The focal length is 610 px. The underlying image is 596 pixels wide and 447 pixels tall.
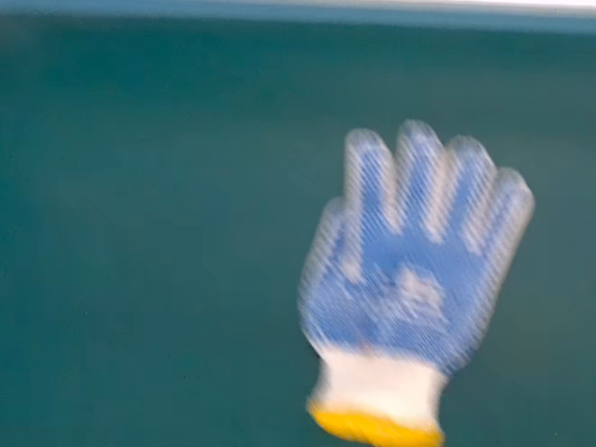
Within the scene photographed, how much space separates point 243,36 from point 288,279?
0.219 m

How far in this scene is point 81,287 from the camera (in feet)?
1.399

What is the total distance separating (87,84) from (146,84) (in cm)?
4.9

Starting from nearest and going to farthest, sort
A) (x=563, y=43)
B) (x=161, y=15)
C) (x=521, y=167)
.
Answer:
(x=521, y=167) < (x=563, y=43) < (x=161, y=15)

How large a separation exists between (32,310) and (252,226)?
15.2cm

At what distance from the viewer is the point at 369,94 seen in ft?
1.555

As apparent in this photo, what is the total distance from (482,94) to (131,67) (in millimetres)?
286

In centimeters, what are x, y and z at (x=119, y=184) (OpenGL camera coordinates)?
(-12.8, 2.5, -46.6)

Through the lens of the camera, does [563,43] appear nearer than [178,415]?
No

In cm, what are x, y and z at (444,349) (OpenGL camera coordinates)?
(9.2, -7.3, -36.2)

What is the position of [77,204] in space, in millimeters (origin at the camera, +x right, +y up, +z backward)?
(-156, 11, -461)

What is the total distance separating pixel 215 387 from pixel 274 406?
0.039 metres

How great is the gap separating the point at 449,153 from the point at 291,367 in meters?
0.183

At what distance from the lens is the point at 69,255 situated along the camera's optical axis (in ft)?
1.447

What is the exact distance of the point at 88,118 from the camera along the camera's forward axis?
1.643ft

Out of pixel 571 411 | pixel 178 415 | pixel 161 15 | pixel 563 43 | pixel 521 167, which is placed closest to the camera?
pixel 571 411

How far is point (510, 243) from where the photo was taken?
394 mm

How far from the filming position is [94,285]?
0.426 metres

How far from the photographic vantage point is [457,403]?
1.146 feet

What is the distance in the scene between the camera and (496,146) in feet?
1.422

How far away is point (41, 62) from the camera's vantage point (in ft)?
1.768

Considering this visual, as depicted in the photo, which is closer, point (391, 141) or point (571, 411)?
point (571, 411)

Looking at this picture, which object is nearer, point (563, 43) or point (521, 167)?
point (521, 167)
